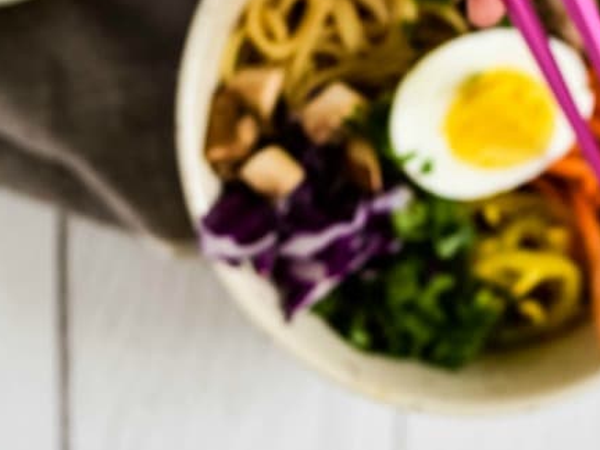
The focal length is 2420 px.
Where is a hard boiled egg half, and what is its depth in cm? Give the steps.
Pixel: (484, 114)
Edge pixels: (395, 153), (586, 71)
Size in the image = sqrt((586 - 395)**2 + (153 - 71)**2) = 208 px
Real size ~ 5.6 cm
Depth = focal length * real size / size in the image = 2420 * 5.6 / 208 = 65.2 cm
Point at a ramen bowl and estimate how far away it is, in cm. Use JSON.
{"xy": [532, 360], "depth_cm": 66.5}
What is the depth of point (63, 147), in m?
0.684
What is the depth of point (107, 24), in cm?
69.0
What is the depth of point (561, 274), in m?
0.664
